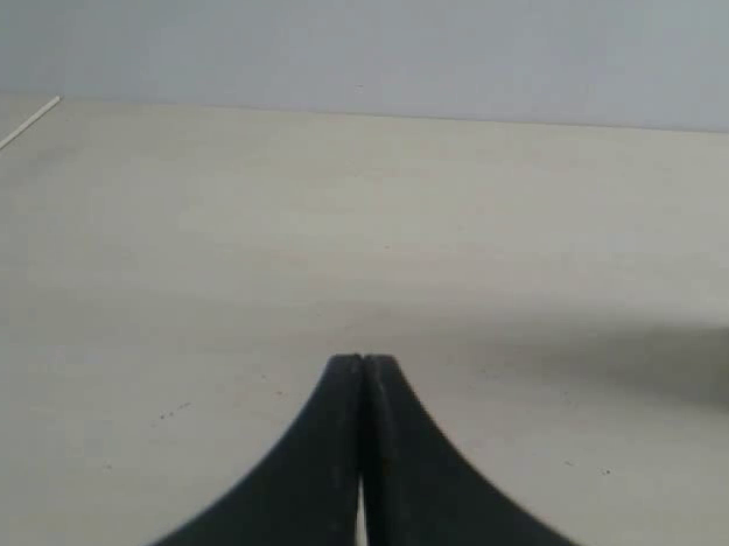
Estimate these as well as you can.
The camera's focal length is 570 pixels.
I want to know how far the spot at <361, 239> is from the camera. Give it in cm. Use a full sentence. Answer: The camera sees the spot at <361, 239> at a depth of 46.5 centimeters.
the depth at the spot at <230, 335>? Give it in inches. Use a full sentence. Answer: From the lens, the spot at <230, 335> is about 14.8 inches away.
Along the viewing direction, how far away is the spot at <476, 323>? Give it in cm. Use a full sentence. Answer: The spot at <476, 323> has a depth from the camera of 39.4 centimeters.
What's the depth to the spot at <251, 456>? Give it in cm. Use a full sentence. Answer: From the viewpoint of this photo, the spot at <251, 456> is 30.7 centimeters away.
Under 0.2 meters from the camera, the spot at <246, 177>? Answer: no
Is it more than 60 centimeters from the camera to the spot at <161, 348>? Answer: no
